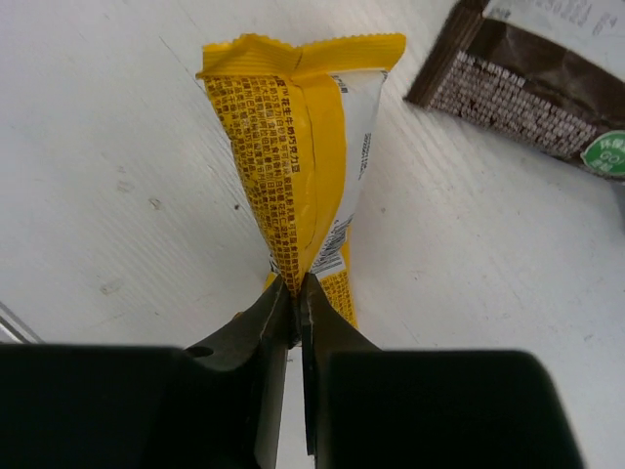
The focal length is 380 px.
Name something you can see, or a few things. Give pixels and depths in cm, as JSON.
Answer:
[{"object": "yellow candy packet", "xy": [303, 147], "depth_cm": 11.4}]

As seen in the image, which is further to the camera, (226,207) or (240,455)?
(226,207)

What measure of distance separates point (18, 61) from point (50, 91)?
1.5 cm

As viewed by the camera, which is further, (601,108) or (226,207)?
(226,207)

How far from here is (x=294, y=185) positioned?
117 millimetres

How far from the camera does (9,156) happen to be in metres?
0.17

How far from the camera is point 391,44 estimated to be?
0.398 feet

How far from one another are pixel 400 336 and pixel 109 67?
172mm

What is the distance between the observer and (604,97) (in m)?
0.12

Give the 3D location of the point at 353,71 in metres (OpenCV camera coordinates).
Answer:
(0.013, -0.054, 0.122)

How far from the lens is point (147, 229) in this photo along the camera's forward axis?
0.573 feet

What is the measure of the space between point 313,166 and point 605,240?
13.2 cm

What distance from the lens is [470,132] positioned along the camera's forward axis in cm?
14.9

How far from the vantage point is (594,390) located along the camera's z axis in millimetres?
186

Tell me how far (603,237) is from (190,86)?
7.13 inches

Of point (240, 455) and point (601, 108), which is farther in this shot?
point (601, 108)

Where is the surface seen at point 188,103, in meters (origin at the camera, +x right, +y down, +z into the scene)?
(-0.050, -0.055, 0.153)

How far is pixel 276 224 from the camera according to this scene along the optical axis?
12.1 centimetres
